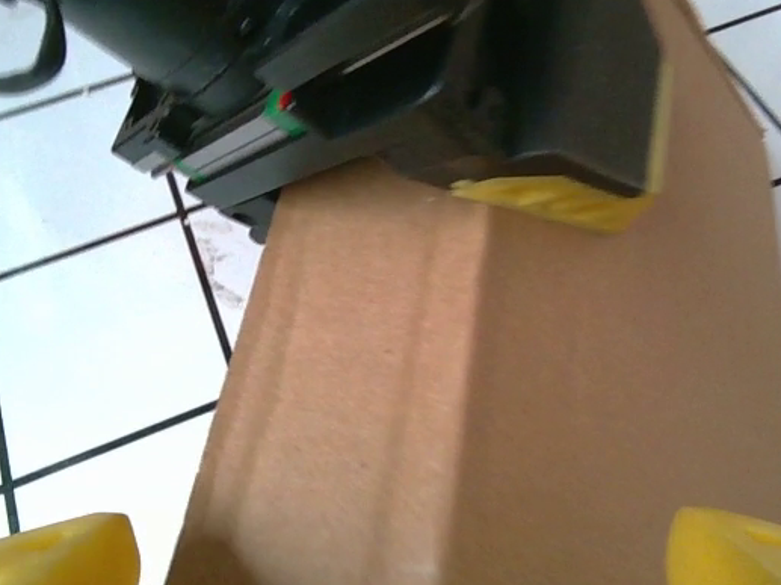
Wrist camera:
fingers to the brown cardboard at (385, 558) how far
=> 3 millimetres
